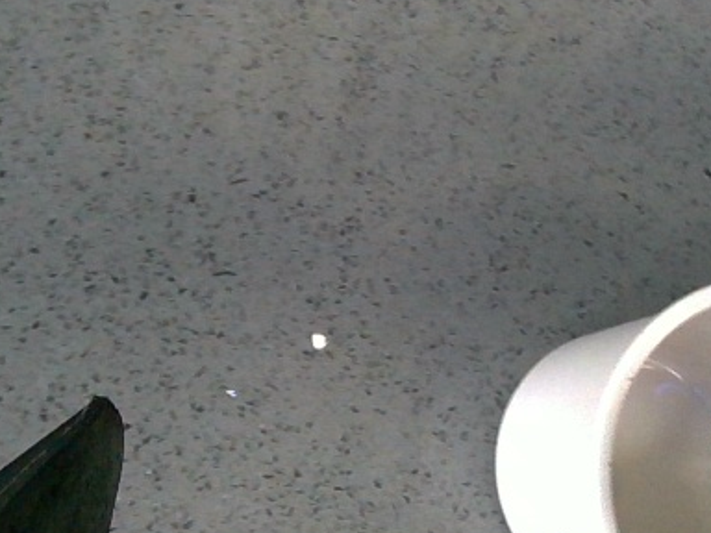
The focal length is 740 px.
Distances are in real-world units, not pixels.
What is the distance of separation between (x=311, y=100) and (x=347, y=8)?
39 millimetres

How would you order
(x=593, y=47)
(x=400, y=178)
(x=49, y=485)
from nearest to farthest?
(x=49, y=485), (x=400, y=178), (x=593, y=47)

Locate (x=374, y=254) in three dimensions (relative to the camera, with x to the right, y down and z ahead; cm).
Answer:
(0.6, -0.4, 24.5)

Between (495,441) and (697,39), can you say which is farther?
(697,39)

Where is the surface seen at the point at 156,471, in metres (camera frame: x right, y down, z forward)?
(-0.060, 0.062, 0.222)

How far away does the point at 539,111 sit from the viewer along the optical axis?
26.5 centimetres

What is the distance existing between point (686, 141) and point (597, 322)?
79mm

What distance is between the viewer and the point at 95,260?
232 mm

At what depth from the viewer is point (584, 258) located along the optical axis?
0.839ft

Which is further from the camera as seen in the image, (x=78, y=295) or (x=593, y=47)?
(x=593, y=47)

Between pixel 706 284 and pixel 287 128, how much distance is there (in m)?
0.157

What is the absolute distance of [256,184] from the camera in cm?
24.5

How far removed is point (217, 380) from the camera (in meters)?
0.230

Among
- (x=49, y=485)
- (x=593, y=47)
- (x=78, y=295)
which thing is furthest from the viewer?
(x=593, y=47)

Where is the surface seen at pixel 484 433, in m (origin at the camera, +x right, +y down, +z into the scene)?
(0.041, 0.054, 0.238)

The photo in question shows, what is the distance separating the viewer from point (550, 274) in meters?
0.253

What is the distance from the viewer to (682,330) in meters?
0.188

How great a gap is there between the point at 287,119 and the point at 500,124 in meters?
0.075

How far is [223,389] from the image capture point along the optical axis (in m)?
0.230

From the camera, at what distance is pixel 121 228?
236 millimetres

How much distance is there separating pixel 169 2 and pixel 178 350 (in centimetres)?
12.1

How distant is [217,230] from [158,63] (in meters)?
0.062
